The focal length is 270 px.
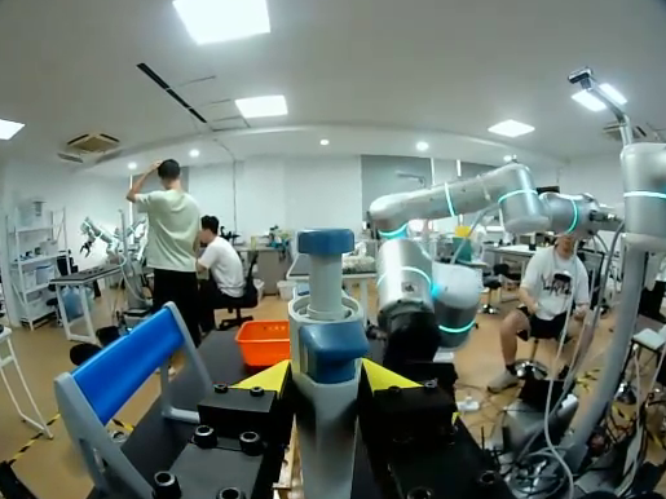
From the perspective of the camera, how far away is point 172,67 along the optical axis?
1734 millimetres

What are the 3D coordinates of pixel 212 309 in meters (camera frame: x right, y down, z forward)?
(-1.231, 0.612, 2.580)

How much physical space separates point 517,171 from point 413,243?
39.1cm

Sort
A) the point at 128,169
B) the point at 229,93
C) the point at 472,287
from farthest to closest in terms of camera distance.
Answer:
the point at 128,169, the point at 229,93, the point at 472,287

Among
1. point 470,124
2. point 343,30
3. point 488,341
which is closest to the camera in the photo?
point 343,30

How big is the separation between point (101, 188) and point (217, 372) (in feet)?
19.008

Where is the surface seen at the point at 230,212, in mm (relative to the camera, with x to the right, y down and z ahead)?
(-2114, -779, 5404)

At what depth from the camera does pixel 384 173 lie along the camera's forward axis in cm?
567.1

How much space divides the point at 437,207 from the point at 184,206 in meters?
1.710

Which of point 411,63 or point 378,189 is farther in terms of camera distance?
point 378,189

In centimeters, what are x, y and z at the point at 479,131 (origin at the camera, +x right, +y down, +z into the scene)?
(248.4, -202.4, 387.9)

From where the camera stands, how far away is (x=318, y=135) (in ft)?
13.732

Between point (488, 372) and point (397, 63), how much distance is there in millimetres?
2854

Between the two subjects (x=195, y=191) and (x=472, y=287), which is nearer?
(x=472, y=287)

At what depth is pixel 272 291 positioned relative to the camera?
422.3 centimetres

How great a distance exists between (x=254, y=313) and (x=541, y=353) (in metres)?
3.329

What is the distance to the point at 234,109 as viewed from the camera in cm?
301.4

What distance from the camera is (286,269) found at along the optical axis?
4.363m

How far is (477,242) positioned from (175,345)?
4.500 metres

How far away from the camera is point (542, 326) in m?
1.486

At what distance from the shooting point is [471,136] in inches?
163.37

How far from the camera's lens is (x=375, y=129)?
399.5 cm

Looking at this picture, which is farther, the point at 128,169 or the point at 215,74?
the point at 128,169
